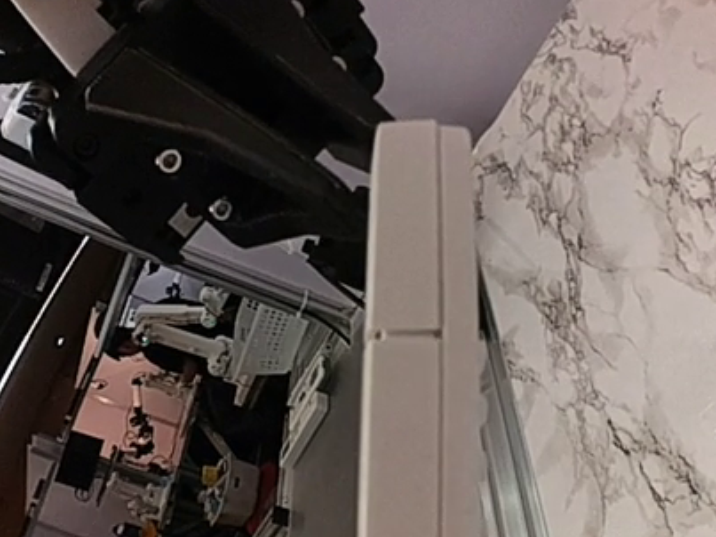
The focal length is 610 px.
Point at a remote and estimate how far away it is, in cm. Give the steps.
Position in the image: (418, 377)
Opposite edges: (361, 408), (480, 408)
Span in pixels = 480 − 361 = 119 px
True span ≈ 1.5 cm
Depth = focal length × true span ÷ span in pixels = 610 × 1.5 ÷ 119 = 7.7 cm
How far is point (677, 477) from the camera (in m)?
0.266
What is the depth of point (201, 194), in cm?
16.4
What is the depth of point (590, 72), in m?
0.496
